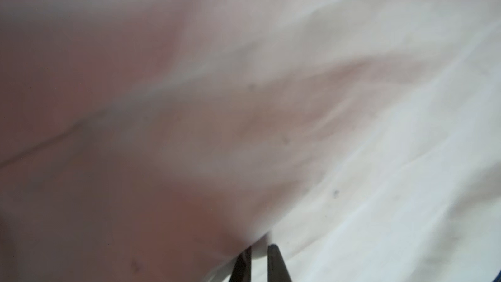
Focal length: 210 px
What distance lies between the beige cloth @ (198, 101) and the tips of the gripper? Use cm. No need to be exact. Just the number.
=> 7
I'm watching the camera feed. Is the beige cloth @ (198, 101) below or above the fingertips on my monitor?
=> above
